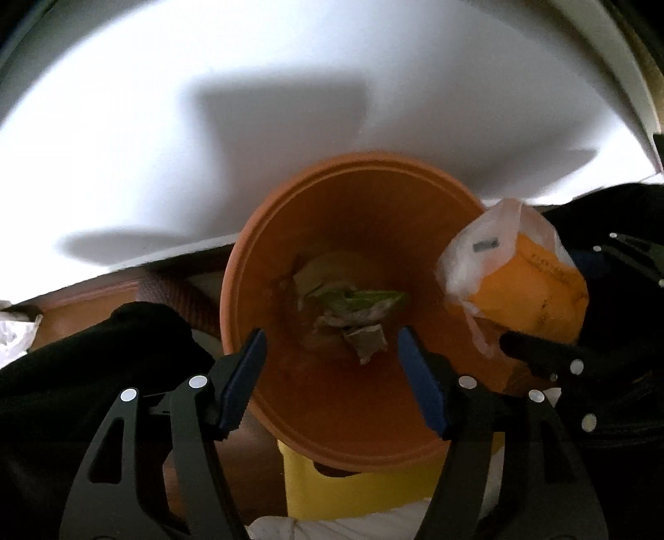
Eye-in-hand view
pixel (450, 221) camera depth ... 20.4 cm.
pixel (245, 116) camera range ... 10.8 cm.
pixel (361, 312) depth ... 26.4 cm.
range pixel (509, 133) to pixel (245, 210) ... 24.7 cm.
depth of pixel (425, 383) ... 8.2 cm.
pixel (534, 232) depth value ... 9.8 cm.
point-to-point distance pixel (245, 116)–pixel (361, 312) ... 21.2 cm.
pixel (245, 210) depth ... 22.9 cm.
